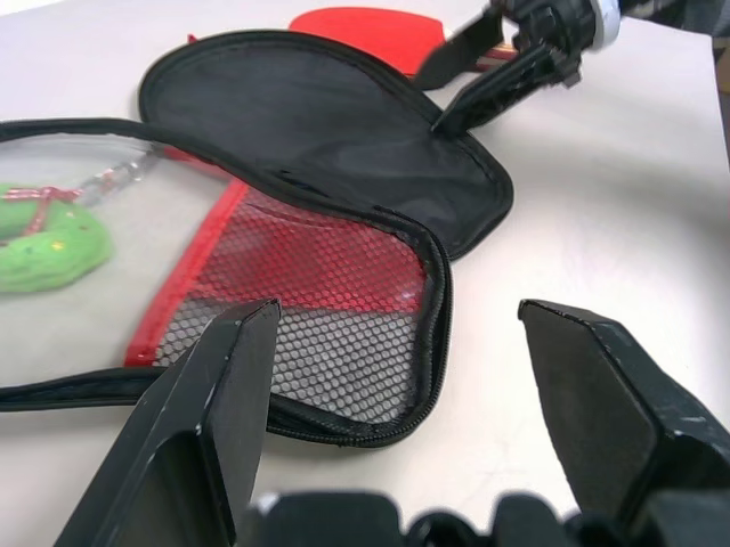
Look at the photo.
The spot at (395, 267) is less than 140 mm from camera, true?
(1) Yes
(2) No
2
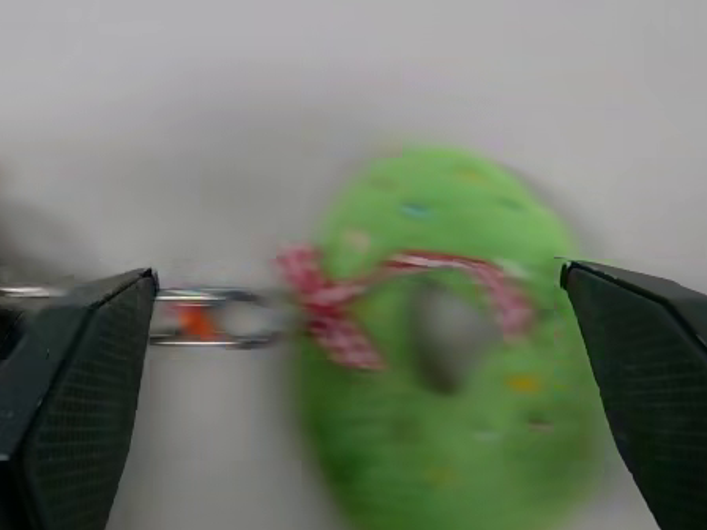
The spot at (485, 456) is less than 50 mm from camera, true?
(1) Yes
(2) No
2
